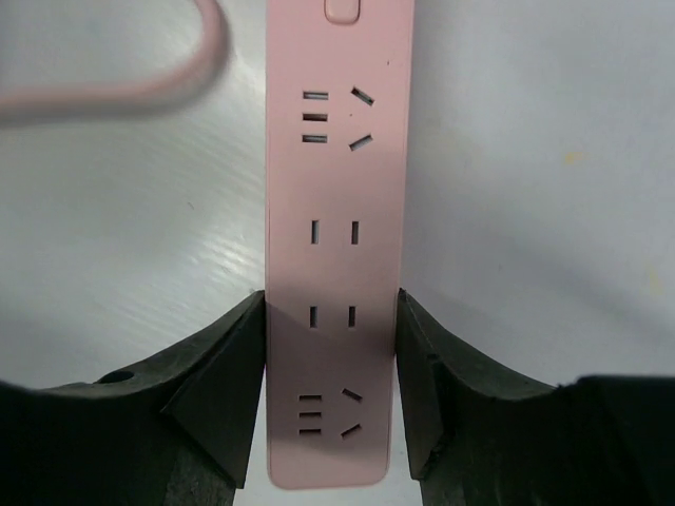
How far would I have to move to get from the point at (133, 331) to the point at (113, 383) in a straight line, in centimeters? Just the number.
14.9
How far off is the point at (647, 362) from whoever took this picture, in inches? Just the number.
7.8
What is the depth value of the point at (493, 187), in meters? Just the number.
0.184
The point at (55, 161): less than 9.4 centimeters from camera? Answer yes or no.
No
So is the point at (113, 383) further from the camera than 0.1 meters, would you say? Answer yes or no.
No
